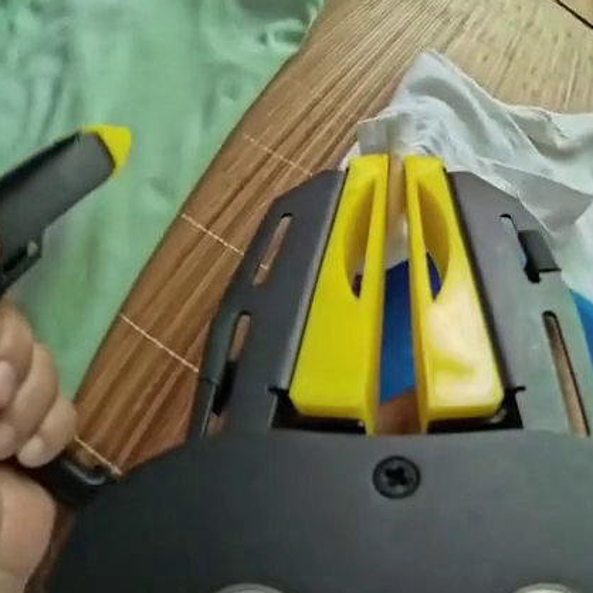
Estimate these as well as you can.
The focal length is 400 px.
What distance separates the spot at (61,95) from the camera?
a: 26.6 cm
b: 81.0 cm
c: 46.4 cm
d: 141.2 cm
a: 26.6 cm
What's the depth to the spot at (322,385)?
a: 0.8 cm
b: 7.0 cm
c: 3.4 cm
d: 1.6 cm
b: 7.0 cm
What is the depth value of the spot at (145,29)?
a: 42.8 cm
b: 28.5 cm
b: 28.5 cm
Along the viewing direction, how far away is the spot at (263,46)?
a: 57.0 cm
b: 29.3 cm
b: 29.3 cm
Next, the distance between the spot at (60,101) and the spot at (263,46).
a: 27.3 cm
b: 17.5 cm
b: 17.5 cm
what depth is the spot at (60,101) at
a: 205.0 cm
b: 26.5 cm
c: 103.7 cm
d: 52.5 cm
b: 26.5 cm
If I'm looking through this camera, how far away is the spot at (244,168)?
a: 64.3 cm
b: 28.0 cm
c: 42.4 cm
b: 28.0 cm
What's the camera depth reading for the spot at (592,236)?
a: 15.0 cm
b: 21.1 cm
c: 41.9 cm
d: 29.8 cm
d: 29.8 cm
